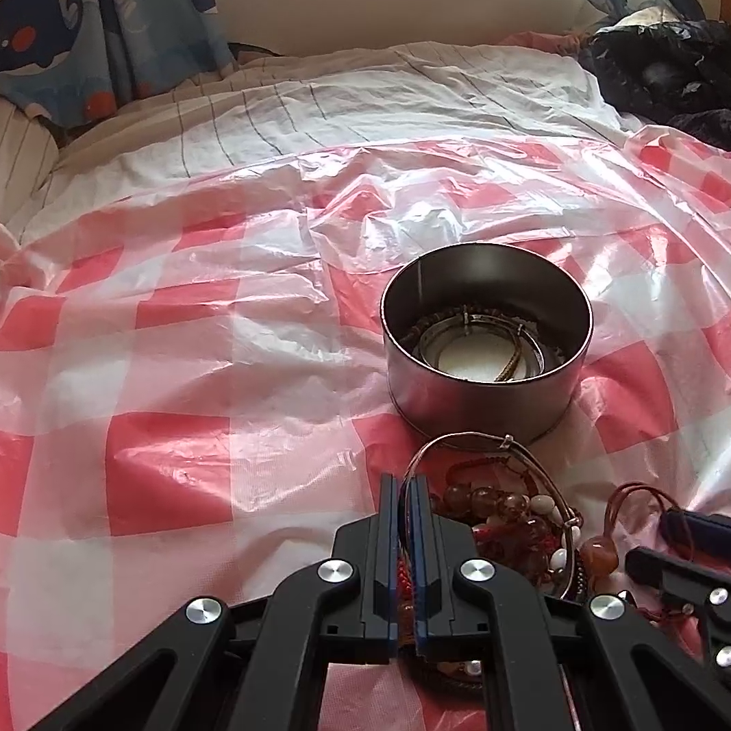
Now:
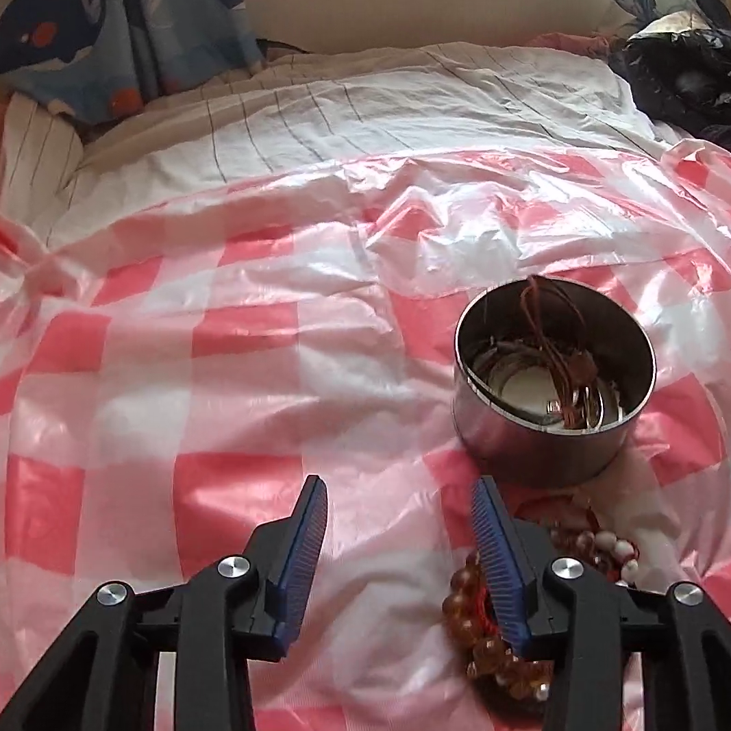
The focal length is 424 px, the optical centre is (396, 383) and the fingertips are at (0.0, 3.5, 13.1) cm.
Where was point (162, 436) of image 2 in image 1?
[100, 401]
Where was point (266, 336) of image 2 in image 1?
[204, 306]
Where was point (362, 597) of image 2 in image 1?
[278, 554]
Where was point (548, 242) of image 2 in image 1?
[496, 219]
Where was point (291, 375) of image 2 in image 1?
[225, 342]
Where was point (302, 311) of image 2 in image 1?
[243, 286]
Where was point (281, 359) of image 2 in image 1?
[217, 327]
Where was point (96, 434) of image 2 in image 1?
[44, 404]
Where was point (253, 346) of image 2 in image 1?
[191, 316]
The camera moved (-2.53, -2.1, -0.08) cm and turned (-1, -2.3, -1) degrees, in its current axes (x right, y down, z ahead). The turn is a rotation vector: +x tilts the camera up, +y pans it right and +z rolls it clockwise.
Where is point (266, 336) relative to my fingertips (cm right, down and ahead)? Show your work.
Same point in image 1: (204, 306)
Lens distortion: too large to triangulate
Depth by eye ~ 21.1 cm
Right of the camera ~ -6.7 cm
Down from the camera ~ -2.4 cm
Offset = (right, down, depth) - fingertips = (-6.7, -2.4, 21.1) - (0.0, 3.5, 13.1) = (-6.7, -5.9, 8.0) cm
Between the fingers? no
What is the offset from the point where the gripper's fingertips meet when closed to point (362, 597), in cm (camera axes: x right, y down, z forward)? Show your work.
Same point in image 1: (278, 554)
Lens distortion: too large to triangulate
Depth by eye ~ 14.3 cm
Right of the camera ~ -1.2 cm
Down from the camera ~ 8.0 cm
Offset = (right, down, depth) - fingertips = (-1.2, 8.0, 14.3) - (0.0, 3.5, 13.1) = (-1.2, 4.5, 1.2) cm
Between the fingers? no
